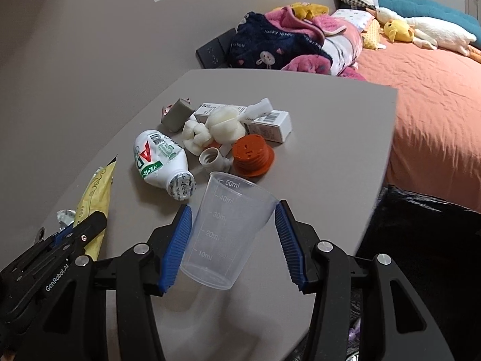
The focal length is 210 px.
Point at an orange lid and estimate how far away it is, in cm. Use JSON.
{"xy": [252, 152], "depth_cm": 20.3}
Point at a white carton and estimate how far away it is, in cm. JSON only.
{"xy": [272, 126], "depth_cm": 22.9}
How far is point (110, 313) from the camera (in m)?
0.15
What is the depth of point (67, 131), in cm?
34.6
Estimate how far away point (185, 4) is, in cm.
44.8
